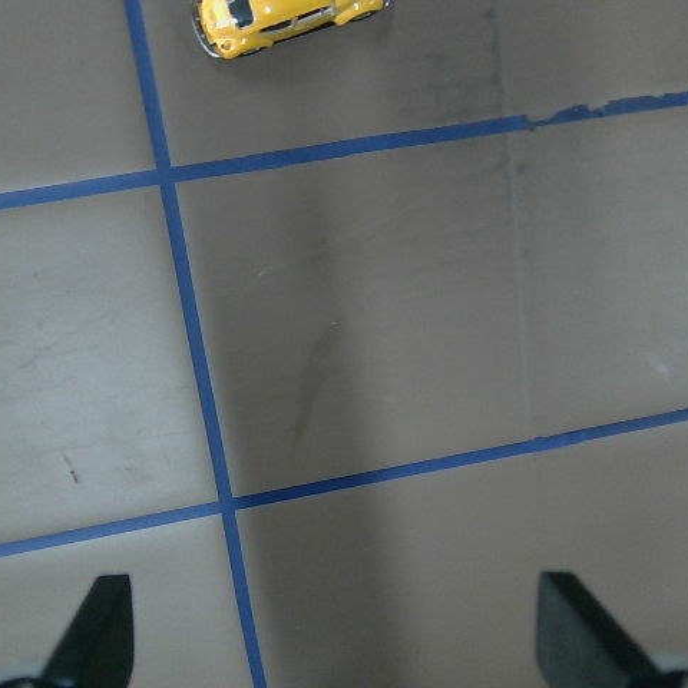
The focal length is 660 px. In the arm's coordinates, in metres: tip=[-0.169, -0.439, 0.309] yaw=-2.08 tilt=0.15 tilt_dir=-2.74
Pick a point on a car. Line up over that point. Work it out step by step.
Car: pixel (231, 27)
Going straight down, the gripper lands at: (250, 339)
Error right in the picture ≈ -0.009 m
Error up in the picture ≈ 0.197 m
Picture right, in the arm's axes = (cos(yaw), sin(yaw)) = (cos(-2.08), sin(-2.08)) = (-0.487, -0.873)
Picture up, in the arm's axes = (-sin(yaw), cos(yaw)) = (0.873, -0.487)
Move = error right · picture right + error up · picture up = -0.009 · (-0.487, -0.873) + 0.197 · (0.873, -0.487) = (0.176, -0.088) m
Goal = tip + move = (-0.169, -0.439) + (0.176, -0.088) = (0.007, -0.527) m
Length of the move = √(0.176² + (-0.088)²) = 0.197 m
Lined up before moving (within 0.02 m)? 0.197 ≥ 0.02, so no
